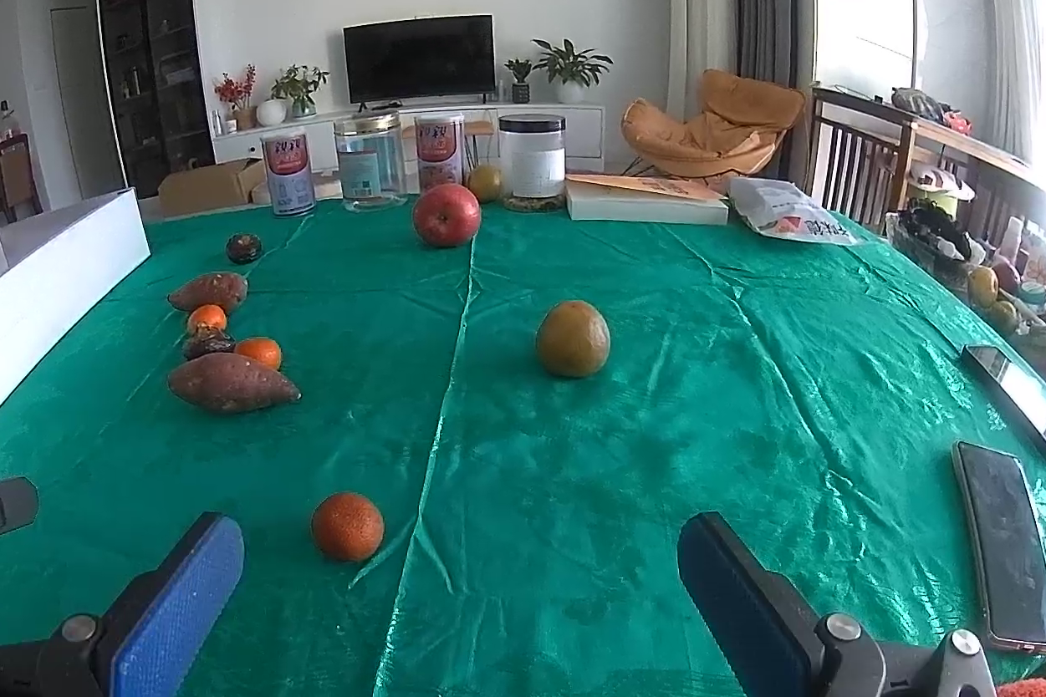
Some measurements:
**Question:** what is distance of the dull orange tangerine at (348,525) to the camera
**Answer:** approx. 0.214 meters

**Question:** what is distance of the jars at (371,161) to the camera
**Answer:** approx. 0.630 meters

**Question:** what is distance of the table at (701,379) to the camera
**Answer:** approx. 0.323 meters

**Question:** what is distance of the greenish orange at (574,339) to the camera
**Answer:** approx. 0.317 meters

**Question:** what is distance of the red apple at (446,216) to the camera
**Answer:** approx. 0.504 meters

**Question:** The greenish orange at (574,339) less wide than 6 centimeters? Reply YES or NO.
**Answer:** YES

